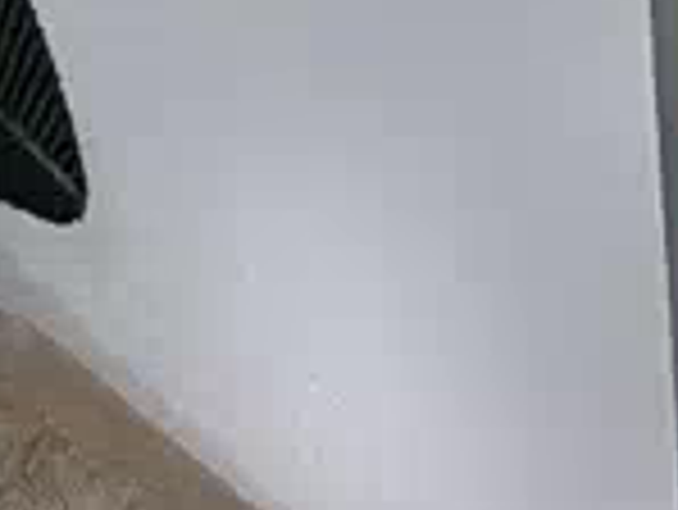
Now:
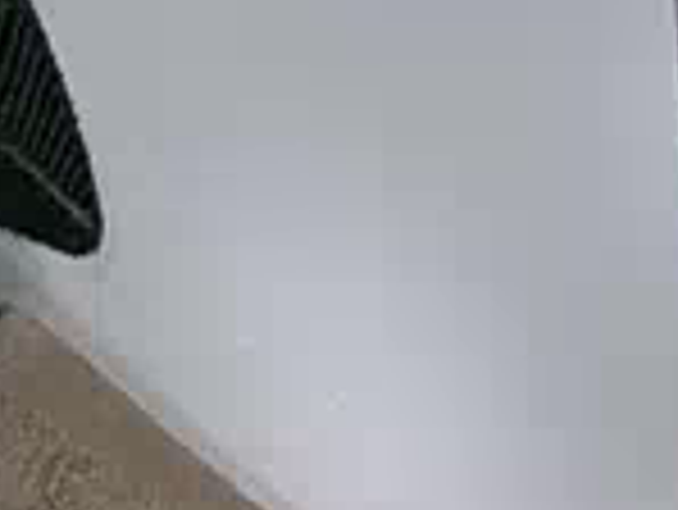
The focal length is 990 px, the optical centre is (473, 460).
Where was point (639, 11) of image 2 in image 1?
[612, 4]
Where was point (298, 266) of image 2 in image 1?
[270, 257]
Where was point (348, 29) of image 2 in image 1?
[322, 30]
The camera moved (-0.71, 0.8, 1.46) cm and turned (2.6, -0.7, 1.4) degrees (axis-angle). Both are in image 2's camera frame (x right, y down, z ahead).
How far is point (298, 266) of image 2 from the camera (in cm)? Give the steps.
Same point in image 1: (270, 257)
Lens distortion: small
Corrected for the turn = (270, 257) rotated by (-2.6, 0.7, -1.4) degrees = (280, 309)
Shift in y = 309 - 266 = 43 px
Pixels from centre = 309 - 460 = -151 px
Depth = (focal length * move down - pixels from centre * move ahead) / shift = (990 * 0.8 - (-151) * 1.46) / 43 = (792 - (-220.46)) / 43 = 1012.46 / 43 = 23.5 cm
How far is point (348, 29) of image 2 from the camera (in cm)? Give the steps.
Same point in image 1: (322, 30)
Lens distortion: small
Corrected for the turn = (322, 30) rotated by (-2.6, 0.7, -1.4) degrees = (327, 87)
Shift in y = 87 - 29 = 58 px
Pixels from centre = 87 - 460 = -373 px
Depth = (focal length * move down - pixels from centre * move ahead) / shift = (990 * 0.8 - (-373) * 1.46) / 58 = (792 - (-544.58)) / 58 = 1336.58 / 58 = 23.0 cm
